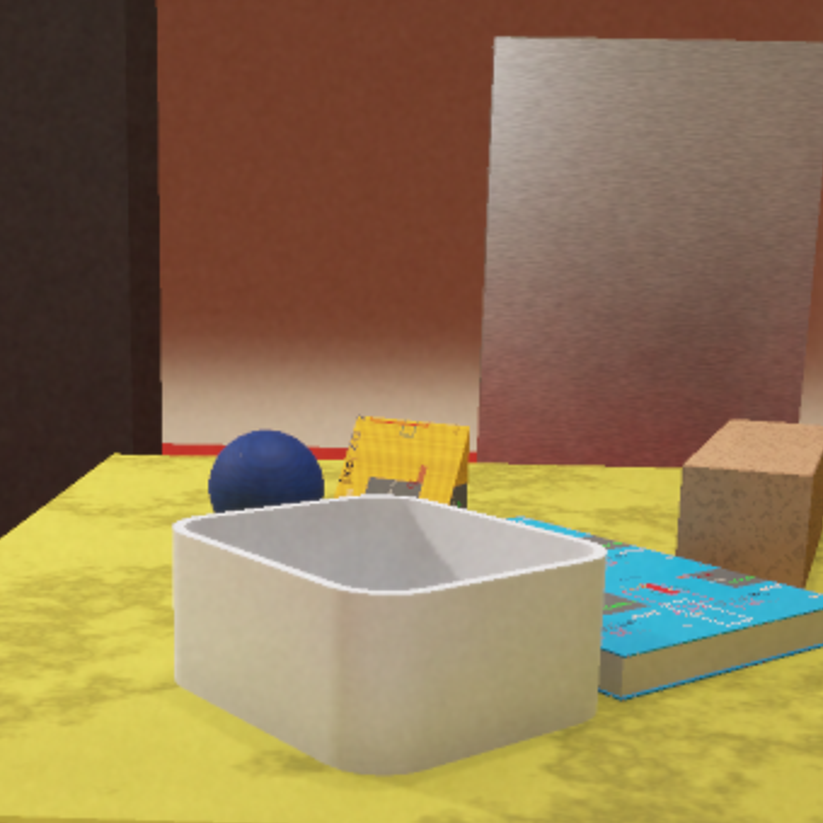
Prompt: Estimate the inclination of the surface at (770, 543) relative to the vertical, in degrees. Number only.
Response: 0

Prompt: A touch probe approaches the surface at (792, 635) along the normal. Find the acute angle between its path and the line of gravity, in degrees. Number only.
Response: 90

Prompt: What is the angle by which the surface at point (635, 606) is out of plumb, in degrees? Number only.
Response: 90

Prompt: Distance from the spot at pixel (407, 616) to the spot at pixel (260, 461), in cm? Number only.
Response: 32

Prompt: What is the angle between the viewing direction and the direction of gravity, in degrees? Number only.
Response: 83

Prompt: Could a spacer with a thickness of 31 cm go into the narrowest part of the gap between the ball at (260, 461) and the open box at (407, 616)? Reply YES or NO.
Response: NO

